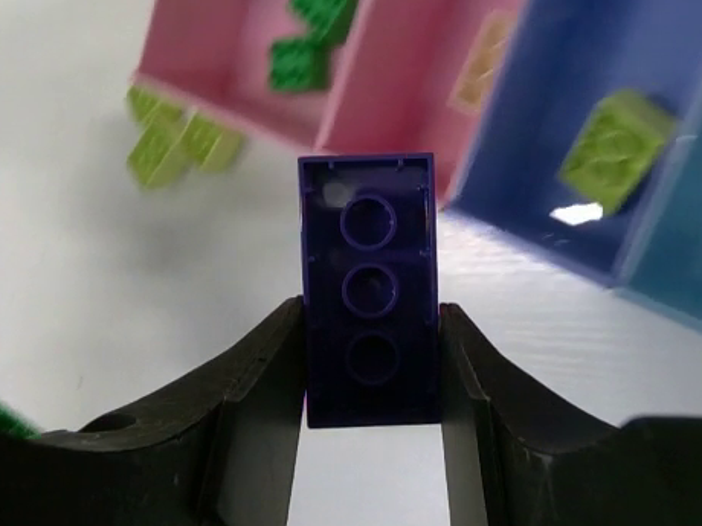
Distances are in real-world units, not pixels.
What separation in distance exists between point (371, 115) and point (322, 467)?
219 mm

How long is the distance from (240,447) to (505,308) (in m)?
0.243

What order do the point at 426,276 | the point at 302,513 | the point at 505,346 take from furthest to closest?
the point at 302,513 → the point at 505,346 → the point at 426,276

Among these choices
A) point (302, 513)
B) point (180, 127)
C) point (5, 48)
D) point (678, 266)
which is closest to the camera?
point (678, 266)

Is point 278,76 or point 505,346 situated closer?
point 505,346

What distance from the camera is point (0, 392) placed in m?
0.599

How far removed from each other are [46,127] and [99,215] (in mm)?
112

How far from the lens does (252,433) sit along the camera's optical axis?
0.093 metres

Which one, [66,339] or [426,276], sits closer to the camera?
[426,276]

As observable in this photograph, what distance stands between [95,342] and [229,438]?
47.5 centimetres

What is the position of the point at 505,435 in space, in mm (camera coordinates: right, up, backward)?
(18, -20, -69)

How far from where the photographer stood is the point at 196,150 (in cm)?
41.2

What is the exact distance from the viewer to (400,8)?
0.284 metres

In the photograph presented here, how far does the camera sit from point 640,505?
33 millimetres

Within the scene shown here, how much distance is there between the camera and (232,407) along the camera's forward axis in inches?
3.32

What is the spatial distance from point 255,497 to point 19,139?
1.897ft

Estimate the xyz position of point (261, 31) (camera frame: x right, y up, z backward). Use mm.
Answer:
(-59, 154, -396)

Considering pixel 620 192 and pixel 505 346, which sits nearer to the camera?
pixel 620 192

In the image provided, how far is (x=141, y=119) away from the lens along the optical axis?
43.7cm

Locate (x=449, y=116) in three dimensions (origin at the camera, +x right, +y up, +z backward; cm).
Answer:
(5.4, 8.0, -32.1)

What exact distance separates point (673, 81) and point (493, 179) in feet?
0.306

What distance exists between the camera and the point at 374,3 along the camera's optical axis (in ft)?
0.883

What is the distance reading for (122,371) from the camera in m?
0.491
